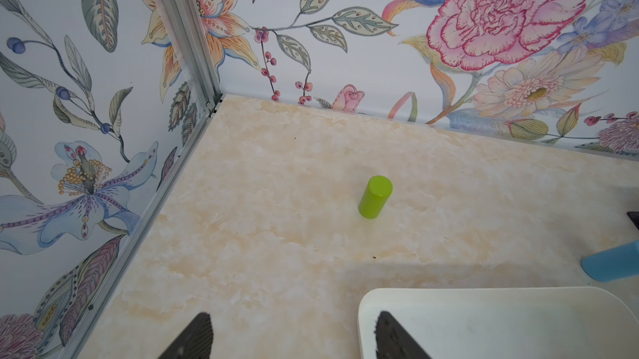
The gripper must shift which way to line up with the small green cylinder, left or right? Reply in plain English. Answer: It's right for the small green cylinder.
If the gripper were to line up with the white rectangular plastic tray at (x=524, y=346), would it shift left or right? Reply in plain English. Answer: The white rectangular plastic tray? right.
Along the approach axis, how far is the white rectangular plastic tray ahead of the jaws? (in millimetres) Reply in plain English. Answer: It's 93mm.
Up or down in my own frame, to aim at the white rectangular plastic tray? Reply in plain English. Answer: Nudge it down.
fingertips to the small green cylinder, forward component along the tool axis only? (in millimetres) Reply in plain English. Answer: About 198mm along the axis.
